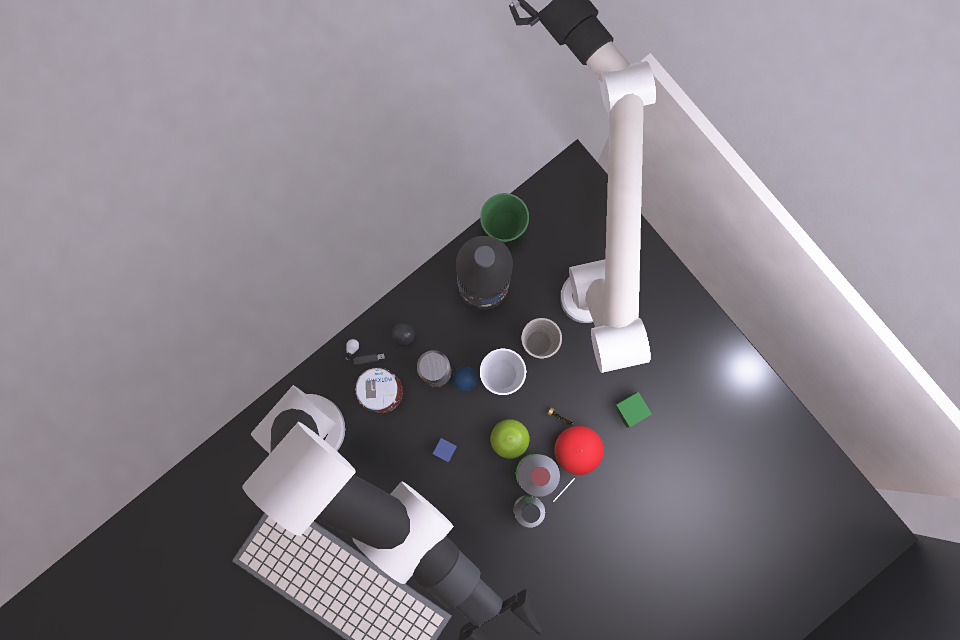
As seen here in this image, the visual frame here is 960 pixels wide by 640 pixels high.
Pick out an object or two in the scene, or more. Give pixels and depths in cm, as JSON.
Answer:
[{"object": "bottle", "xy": [483, 272], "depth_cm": 174.2}]

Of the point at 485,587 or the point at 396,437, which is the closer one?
the point at 485,587

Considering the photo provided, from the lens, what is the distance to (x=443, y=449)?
1960 mm

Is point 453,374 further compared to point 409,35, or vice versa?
point 409,35

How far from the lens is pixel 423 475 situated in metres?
1.99

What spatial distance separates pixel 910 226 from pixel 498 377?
4.275ft

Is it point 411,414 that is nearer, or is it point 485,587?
point 485,587

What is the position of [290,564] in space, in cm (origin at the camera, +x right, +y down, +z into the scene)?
(-31.8, 41.0, 195.3)

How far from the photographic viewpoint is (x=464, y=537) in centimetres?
197.5

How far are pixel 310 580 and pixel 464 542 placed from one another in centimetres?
26.5

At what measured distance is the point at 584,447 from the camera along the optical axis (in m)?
1.92

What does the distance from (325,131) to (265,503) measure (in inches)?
63.83

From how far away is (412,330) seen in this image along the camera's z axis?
1.98 metres

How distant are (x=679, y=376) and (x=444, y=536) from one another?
64.6 cm

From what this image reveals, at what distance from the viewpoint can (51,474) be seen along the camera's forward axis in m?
2.71

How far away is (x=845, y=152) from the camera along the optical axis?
2796 millimetres

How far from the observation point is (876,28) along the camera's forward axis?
2.83 metres

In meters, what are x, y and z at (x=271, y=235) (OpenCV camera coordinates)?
(-0.496, -0.201, 2.771)
